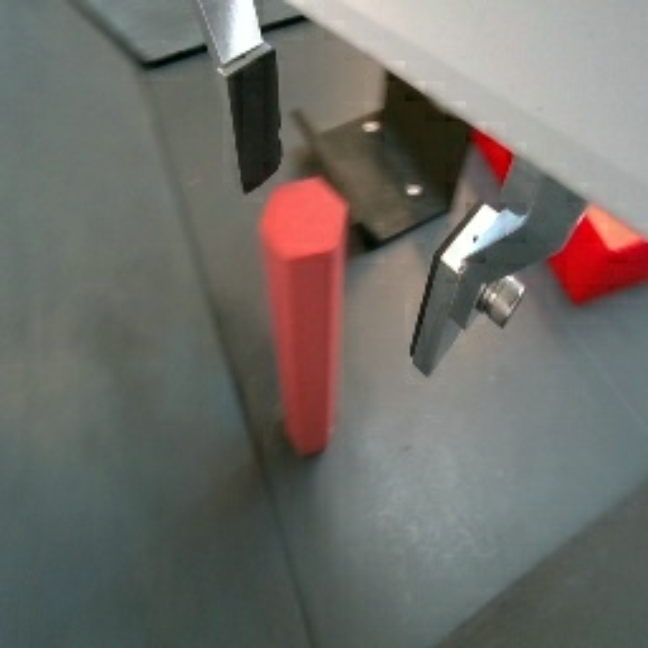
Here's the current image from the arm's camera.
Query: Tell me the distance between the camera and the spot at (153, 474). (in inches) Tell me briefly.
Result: Approximately 7.8 inches.
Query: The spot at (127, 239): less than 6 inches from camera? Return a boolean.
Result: false
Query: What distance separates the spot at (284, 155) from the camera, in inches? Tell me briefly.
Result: Somewhere near 15.3 inches.
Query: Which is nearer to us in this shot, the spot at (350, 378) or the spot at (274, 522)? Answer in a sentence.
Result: It's the spot at (274, 522).
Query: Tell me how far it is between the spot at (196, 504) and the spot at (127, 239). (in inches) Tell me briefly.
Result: Looks like 6.0 inches.
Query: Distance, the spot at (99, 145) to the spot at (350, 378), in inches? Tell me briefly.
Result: Estimated: 9.5 inches.
